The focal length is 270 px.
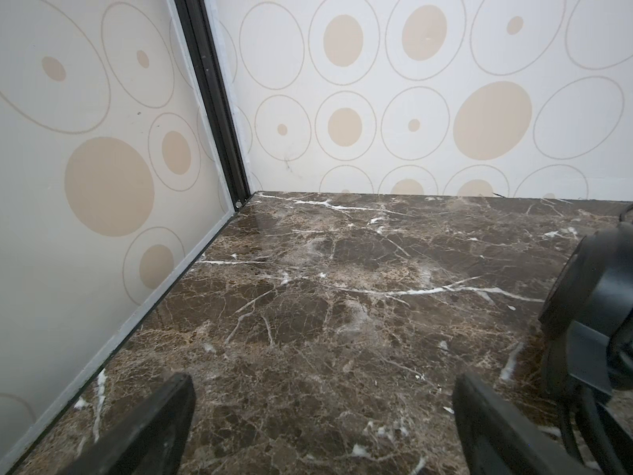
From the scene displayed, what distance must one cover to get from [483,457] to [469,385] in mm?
17

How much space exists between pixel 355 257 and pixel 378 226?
7.4 centimetres

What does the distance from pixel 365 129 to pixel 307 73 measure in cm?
12.2

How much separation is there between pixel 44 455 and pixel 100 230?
19.0cm

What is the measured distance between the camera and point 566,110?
36.7 centimetres

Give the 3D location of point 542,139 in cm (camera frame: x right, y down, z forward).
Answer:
(34.1, -13.8, 39.2)

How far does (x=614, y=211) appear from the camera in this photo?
0.349 m

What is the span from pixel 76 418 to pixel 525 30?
604 millimetres

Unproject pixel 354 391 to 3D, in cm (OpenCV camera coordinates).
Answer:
(2.9, 11.0, 20.2)

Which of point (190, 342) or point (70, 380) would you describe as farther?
point (70, 380)

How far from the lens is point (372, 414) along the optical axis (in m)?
0.189

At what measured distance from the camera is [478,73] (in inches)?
14.52

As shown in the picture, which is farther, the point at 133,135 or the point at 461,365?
the point at 133,135

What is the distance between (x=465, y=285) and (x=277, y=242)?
23.1 cm

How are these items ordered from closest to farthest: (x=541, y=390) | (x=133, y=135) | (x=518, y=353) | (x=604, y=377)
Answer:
(x=604, y=377) < (x=541, y=390) < (x=518, y=353) < (x=133, y=135)

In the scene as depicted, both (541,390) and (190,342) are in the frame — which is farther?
(190,342)

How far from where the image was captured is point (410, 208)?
404 mm

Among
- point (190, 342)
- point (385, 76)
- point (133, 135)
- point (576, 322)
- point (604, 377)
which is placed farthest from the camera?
point (385, 76)

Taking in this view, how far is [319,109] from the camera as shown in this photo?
0.441 m

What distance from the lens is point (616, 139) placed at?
37.1cm

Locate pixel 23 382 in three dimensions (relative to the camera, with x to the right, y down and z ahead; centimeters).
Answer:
(-25.6, 11.9, 23.9)

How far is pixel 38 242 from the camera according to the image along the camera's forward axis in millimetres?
246

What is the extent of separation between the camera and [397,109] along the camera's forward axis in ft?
1.362
